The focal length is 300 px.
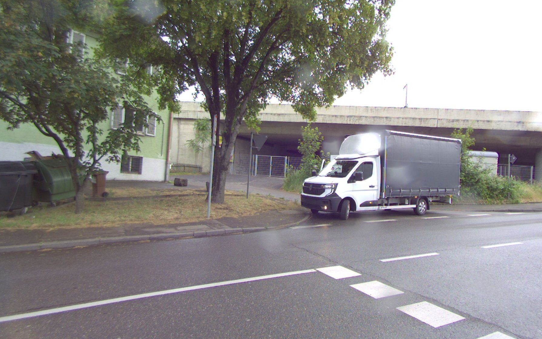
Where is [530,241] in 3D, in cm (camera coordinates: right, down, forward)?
(612, 163, 687)

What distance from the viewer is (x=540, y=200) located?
18.8m

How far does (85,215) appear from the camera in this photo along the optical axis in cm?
858

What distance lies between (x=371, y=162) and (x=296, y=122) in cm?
2179

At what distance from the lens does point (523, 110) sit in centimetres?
2707

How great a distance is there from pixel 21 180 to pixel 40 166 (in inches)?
26.6

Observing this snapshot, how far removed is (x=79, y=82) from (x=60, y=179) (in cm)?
401

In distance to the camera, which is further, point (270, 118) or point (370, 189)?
point (270, 118)

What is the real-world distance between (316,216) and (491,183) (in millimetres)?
13818

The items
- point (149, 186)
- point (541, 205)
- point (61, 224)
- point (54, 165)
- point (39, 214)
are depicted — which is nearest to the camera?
point (61, 224)

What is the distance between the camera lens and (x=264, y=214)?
33.6 ft

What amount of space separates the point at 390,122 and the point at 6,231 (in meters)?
29.0

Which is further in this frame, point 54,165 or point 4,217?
point 54,165

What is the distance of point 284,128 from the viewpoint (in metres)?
33.3

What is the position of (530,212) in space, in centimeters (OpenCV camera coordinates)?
(1187, 189, 1337)

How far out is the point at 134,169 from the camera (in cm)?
1732

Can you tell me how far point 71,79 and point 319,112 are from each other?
83.7 feet

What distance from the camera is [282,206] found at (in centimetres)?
1209

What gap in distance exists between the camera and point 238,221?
343 inches

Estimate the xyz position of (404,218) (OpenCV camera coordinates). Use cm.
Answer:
(478, 167, 1058)

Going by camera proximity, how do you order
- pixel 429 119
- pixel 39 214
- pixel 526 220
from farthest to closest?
pixel 429 119 → pixel 526 220 → pixel 39 214

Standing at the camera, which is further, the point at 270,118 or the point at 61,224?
the point at 270,118

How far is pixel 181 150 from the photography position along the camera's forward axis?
32.8 meters
